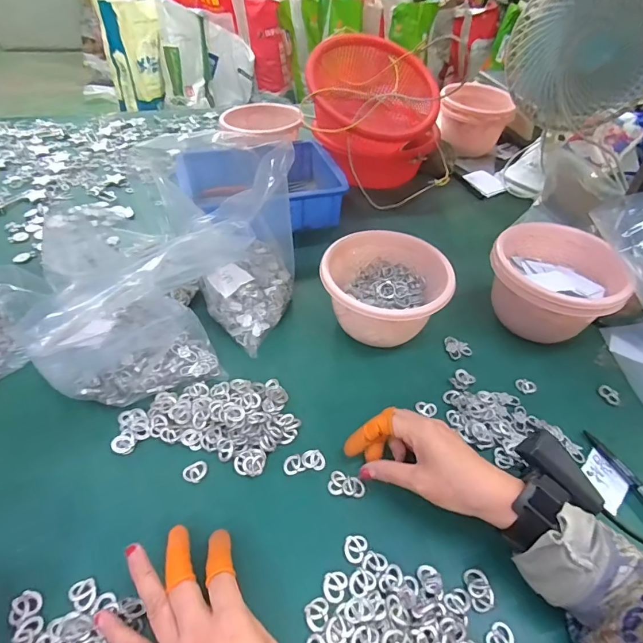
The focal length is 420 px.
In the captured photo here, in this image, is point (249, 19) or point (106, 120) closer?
point (106, 120)

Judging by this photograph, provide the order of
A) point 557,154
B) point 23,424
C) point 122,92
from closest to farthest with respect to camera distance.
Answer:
point 23,424
point 557,154
point 122,92

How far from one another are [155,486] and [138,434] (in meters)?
0.057

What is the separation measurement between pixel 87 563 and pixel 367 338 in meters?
0.332

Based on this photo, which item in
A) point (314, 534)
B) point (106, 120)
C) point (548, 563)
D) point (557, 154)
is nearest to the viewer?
point (548, 563)

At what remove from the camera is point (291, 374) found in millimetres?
478

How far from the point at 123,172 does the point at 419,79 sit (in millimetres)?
546

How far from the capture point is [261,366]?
484mm

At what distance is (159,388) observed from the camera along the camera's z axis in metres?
0.445

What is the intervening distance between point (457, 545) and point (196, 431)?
0.257m

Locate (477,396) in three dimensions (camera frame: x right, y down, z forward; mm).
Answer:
(171, 83, 463)

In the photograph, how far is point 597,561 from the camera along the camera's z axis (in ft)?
0.962

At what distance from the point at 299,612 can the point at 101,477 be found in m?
0.210

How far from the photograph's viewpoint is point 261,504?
1.227ft

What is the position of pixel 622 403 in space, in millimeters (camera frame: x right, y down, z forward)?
(337, 92, 474)

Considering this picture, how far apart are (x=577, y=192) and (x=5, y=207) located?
36.63 inches

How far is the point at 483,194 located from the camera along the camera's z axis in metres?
0.793

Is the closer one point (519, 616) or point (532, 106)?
point (519, 616)

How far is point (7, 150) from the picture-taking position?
0.786 metres

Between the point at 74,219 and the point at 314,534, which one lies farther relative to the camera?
the point at 74,219

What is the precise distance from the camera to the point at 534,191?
781 mm

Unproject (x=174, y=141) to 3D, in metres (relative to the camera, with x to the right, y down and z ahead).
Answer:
(-0.298, -0.366, 0.858)

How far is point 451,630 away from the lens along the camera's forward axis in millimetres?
307
